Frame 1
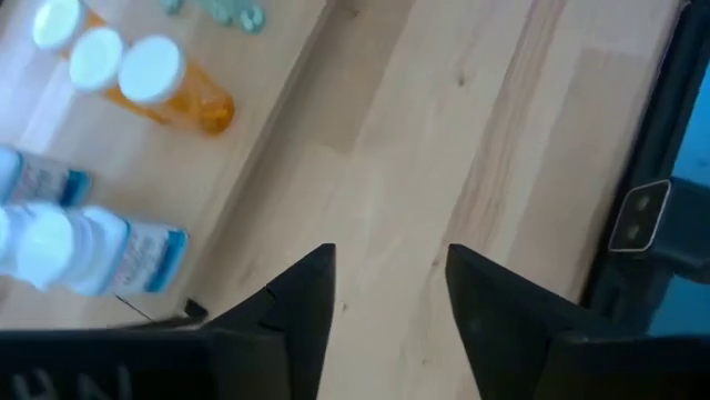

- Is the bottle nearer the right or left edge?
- Left
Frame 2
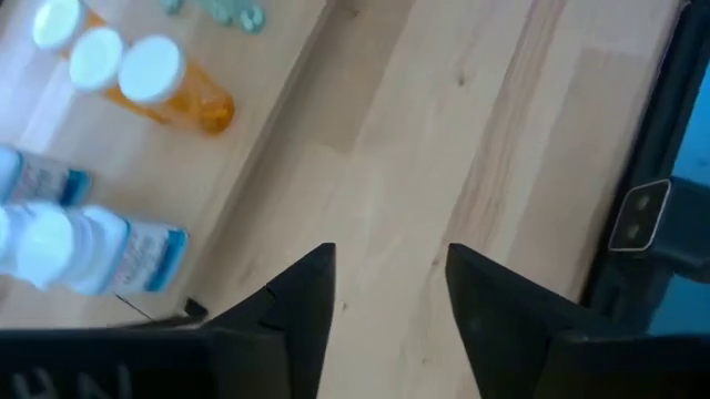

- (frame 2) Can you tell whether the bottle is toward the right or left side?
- Left
